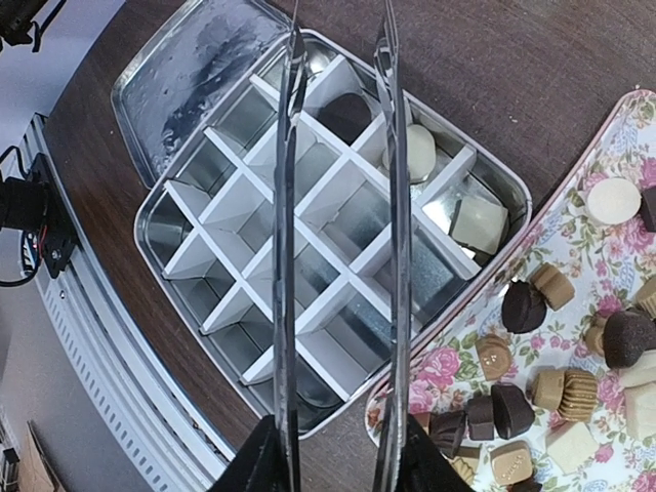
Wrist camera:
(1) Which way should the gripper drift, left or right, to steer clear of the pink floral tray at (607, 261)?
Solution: Left
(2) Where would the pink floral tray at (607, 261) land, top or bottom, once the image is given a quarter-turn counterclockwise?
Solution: Top
